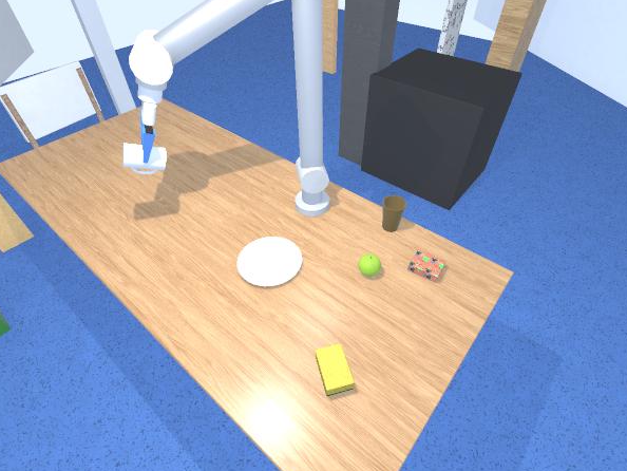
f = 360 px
- how far away is the cup seen at [393, 215] from the surface at [416, 272]
Reply in plain English.
- The segment joining the surface at [416, 272] and the cup seen at [393, 215] has a length of 202 millimetres.
- I need to know which of the cup seen at [393, 215] and the surface at [346, 368] is farther from the camera. Reply in plain English.
- Given the cup seen at [393, 215] and the surface at [346, 368], the farther one from the lens is the cup seen at [393, 215].
- Q: distance between the plate seen at [269, 261] and the surface at [420, 104]? Reply in plain English.
- distance from the plate seen at [269, 261] to the surface at [420, 104] is roughly 1401 millimetres
- I'd like the distance from the camera to the surface at [492, 282]. Reply in plain English.
- The surface at [492, 282] lies at roughly 1105 millimetres from the camera.
- What is the distance between the camera and the plate seen at [269, 261]? Reply in plain English.
- The depth of the plate seen at [269, 261] is 1169 millimetres.
